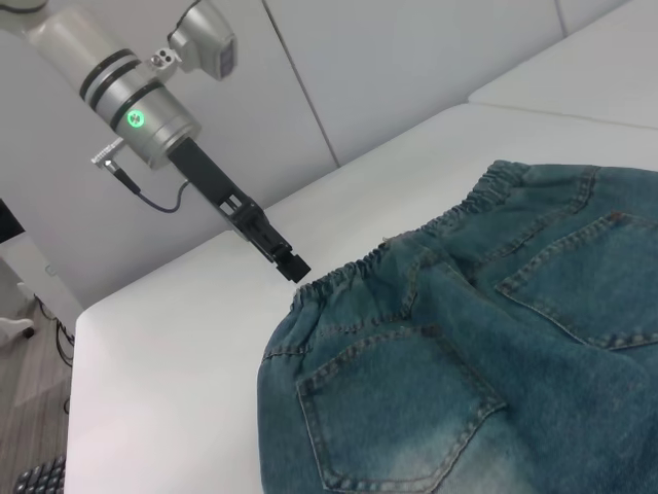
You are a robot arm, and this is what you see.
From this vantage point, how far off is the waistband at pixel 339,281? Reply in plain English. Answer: The distance from the camera to the waistband at pixel 339,281 comes out to 53.9cm.
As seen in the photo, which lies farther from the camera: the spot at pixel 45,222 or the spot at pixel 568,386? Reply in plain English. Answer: Out of the spot at pixel 45,222 and the spot at pixel 568,386, the one further from the camera is the spot at pixel 45,222.
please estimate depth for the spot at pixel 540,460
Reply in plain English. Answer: The range from the camera to the spot at pixel 540,460 is 31.7cm.
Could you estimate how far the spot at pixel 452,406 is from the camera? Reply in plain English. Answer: The camera depth at the spot at pixel 452,406 is 37.4cm.
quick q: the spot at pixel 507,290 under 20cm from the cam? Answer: No
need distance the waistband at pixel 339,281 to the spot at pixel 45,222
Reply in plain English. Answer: In the real scene, the waistband at pixel 339,281 and the spot at pixel 45,222 are separated by 44.8cm, point to point.
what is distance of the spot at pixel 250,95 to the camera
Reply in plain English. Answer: From the lens, the spot at pixel 250,95 is about 81.5cm away.
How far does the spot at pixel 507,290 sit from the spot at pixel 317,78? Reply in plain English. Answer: The Euclidean distance from the spot at pixel 317,78 to the spot at pixel 507,290 measures 48.6cm.
